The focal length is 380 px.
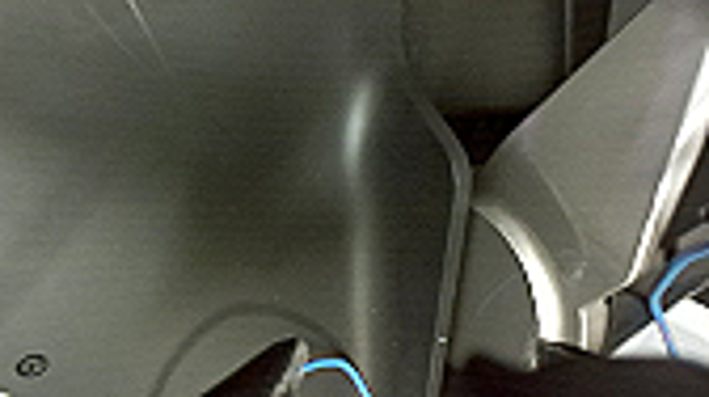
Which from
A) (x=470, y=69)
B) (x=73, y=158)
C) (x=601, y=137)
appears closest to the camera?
(x=73, y=158)

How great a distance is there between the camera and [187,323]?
0.540 feet

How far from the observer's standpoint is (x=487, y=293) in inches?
7.29

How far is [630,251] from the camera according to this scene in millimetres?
148

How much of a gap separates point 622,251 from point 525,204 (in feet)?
0.13

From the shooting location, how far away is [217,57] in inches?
5.76

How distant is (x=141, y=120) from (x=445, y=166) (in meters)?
0.12

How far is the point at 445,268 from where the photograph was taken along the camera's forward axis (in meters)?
0.18

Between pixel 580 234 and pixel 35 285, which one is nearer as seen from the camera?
pixel 35 285

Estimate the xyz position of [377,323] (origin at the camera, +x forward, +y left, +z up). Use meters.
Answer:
(0.213, -0.016, -0.064)

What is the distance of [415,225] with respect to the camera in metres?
0.18

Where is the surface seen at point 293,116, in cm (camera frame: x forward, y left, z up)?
(16.6, 2.5, 4.1)

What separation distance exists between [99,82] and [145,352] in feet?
0.35

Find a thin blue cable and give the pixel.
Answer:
[660, 293]

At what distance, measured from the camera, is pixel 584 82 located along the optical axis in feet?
0.52

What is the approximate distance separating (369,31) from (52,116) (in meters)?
0.13

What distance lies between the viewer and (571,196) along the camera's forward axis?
6.33 inches

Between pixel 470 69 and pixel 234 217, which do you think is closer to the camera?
pixel 234 217
